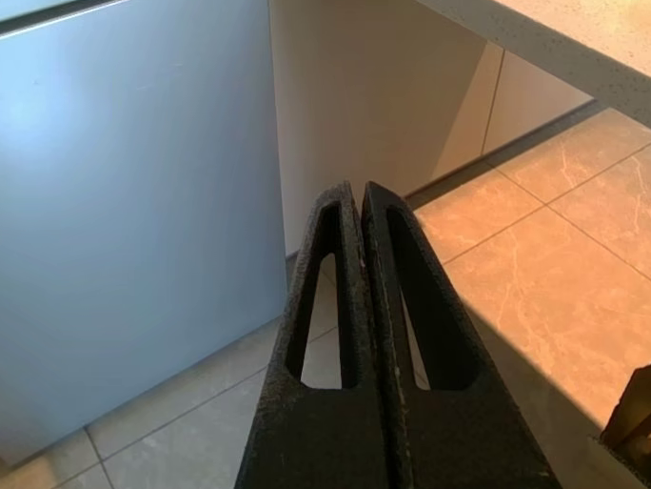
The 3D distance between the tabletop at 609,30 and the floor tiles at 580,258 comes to 3 ft.
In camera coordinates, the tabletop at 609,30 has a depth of 2 ft.
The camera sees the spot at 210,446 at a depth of 4 ft.
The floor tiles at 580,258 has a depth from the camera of 5 ft.
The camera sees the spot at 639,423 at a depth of 4 ft.
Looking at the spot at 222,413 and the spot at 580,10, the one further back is the spot at 222,413.
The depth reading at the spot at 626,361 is 4 ft.
